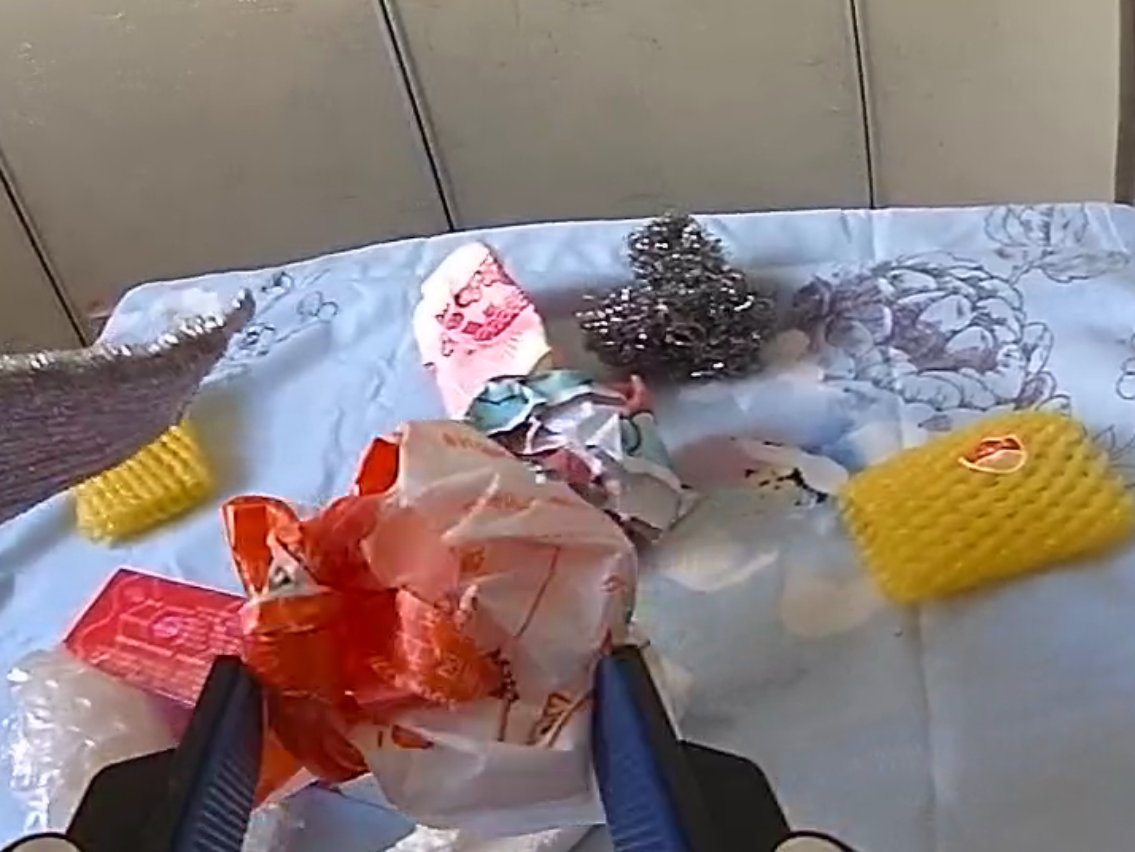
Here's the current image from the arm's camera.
From the camera's viewpoint, the closer of the yellow sponge @ (999, 499) and the orange-and-white wrapper @ (434, 622) is the orange-and-white wrapper.
The true width of the orange-and-white wrapper @ (434, 622) is 46 millimeters.
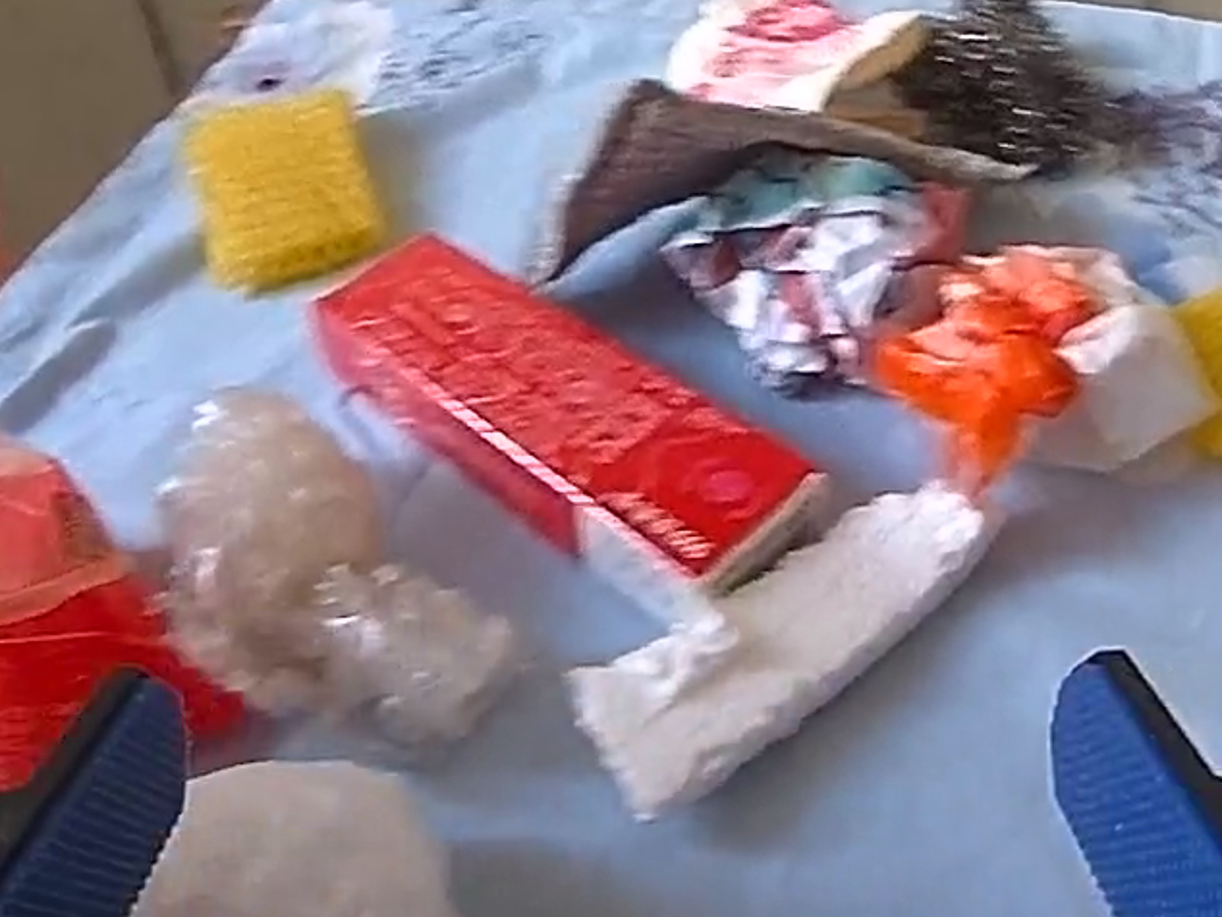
The true width of the red box @ (618, 458) is 46 millimeters.
